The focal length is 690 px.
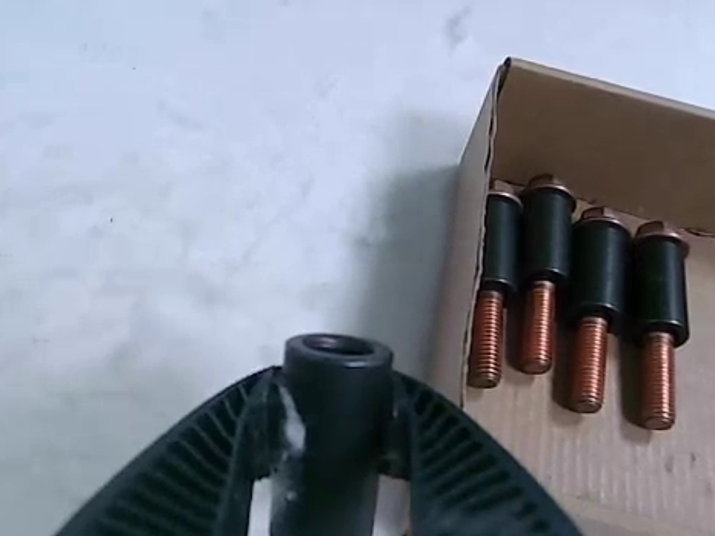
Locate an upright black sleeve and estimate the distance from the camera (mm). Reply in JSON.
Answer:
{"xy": [326, 481], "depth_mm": 122}

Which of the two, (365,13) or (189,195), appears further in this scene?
(365,13)

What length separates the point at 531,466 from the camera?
198mm

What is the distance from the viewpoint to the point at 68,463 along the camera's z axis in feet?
0.59

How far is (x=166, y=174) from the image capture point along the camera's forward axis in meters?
0.24

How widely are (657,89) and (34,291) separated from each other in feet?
0.89

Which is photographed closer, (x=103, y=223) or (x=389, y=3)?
(x=103, y=223)

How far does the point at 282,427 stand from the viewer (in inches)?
4.85

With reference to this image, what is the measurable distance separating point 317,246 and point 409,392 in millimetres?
114

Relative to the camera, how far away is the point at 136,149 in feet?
0.82

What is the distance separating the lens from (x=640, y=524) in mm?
151

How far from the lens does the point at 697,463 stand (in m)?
0.21

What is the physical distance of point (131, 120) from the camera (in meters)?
0.26

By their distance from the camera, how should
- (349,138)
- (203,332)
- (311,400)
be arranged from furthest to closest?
(349,138) > (203,332) > (311,400)

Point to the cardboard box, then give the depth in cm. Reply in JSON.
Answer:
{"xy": [657, 128], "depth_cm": 23.5}

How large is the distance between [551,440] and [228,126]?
0.524 feet

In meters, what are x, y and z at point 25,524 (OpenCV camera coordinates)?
(-0.081, 0.063, 0.169)

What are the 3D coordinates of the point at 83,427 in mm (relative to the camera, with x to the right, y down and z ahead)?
(-73, 43, 186)

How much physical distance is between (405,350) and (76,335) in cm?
9.7
